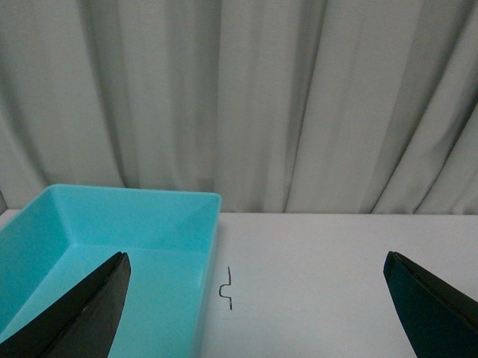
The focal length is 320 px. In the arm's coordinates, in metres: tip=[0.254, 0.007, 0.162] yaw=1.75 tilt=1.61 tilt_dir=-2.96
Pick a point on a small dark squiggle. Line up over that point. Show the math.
Small dark squiggle: at (229, 280)
Spot straight below the gripper: below the image
Offset right in the image ≈ 0.006 m
Offset up in the image ≈ 0.240 m
Image right, in the arm's axes = (cos(yaw), sin(yaw)) = (cos(1.75), sin(1.75)) = (-0.178, 0.984)
Image up, in the arm's axes = (-sin(yaw), cos(yaw)) = (-0.984, -0.178)
Move = offset right · image right + offset up · image up = 0.006 · (-0.178, 0.984) + 0.240 · (-0.984, -0.178) = (-0.237, -0.037) m
Target = tip + move = (0.254, 0.007) + (-0.237, -0.037) = (0.017, -0.030) m
Length of the move = √((-0.237)² + (-0.037)²) = 0.240 m
Lined up already (within 0.02 m)? 0.240 ≥ 0.02, so no
